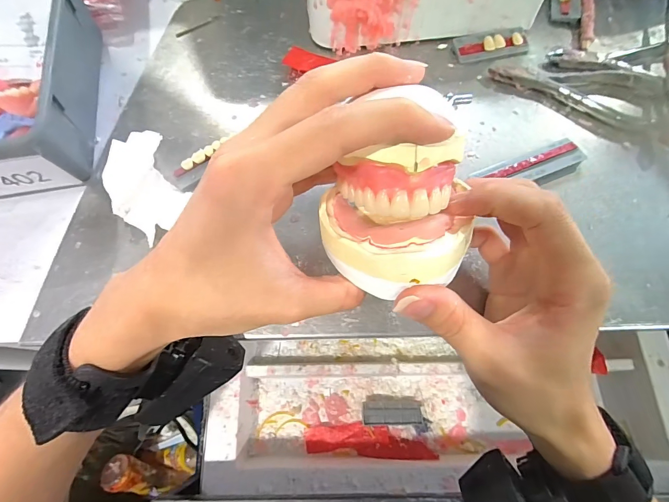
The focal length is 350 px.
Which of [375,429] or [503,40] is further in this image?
[375,429]

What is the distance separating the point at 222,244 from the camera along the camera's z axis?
139mm

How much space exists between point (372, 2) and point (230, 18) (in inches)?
5.57

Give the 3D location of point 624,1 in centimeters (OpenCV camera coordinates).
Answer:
(26.2, -22.5, 32.0)

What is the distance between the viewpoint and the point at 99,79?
30.1cm

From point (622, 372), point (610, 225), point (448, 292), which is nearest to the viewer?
point (448, 292)

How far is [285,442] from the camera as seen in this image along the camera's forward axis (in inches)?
14.04

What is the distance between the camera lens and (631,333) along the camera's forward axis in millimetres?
358

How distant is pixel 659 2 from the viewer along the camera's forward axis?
0.318 metres

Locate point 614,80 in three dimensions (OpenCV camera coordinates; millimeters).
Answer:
(222, -135, 282)

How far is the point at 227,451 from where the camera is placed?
1.064ft

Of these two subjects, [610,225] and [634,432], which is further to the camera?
[634,432]

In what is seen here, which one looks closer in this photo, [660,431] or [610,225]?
[610,225]

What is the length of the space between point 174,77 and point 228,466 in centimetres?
34.2

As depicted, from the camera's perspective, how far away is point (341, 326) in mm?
226

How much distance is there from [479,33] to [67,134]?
325 mm

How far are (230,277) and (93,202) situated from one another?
17.7 centimetres

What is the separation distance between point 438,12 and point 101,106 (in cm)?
28.4

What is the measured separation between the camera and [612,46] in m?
0.296

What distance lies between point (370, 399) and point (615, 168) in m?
0.292

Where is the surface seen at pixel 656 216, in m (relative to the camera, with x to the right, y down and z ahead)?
(0.221, -0.024, 0.244)

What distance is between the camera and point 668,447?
12.67 inches

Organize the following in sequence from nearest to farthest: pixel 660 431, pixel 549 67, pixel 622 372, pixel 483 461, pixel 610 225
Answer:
1. pixel 483 461
2. pixel 610 225
3. pixel 549 67
4. pixel 660 431
5. pixel 622 372
